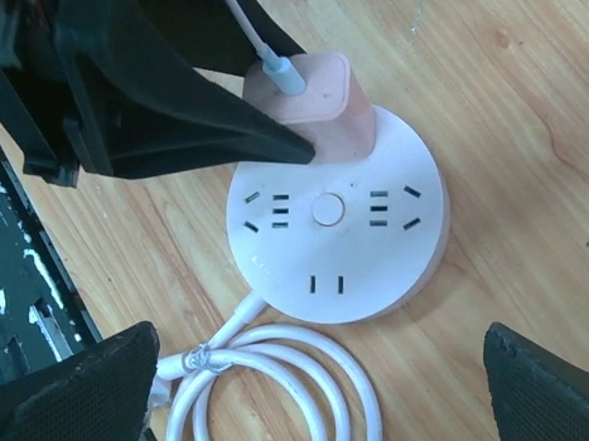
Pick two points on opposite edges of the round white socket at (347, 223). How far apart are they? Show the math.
Physical size ≈ 9.8 cm
Endpoints: (240, 268), (443, 184)
Size in pixels = √((443 - 240)² + (268 - 184)²) = 220 px
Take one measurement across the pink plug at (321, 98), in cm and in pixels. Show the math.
Physical size ≈ 3.0 cm
Endpoints: (293, 129), (351, 68)
Size in pixels = √((351 - 293)² + (129 - 68)²) = 84 px
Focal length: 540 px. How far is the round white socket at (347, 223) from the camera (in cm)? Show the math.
Depth = focal length · physical size / size in pixels = 540 · 9.8 / 220 = 24.1 cm
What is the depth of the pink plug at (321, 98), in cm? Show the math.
Depth = focal length · physical size / size in pixels = 540 · 3.0 / 84 = 19.3 cm
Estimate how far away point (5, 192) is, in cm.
33.4
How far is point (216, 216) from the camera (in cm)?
28.8
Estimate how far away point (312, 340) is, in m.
0.26
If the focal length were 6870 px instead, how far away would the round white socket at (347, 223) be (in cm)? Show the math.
Depth = focal length · physical size / size in pixels = 6870 · 9.8 / 220 = 306.0 cm
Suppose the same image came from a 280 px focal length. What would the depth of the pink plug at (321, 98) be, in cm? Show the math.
Depth = focal length · physical size / size in pixels = 280 · 3.0 / 84 = 10.0 cm
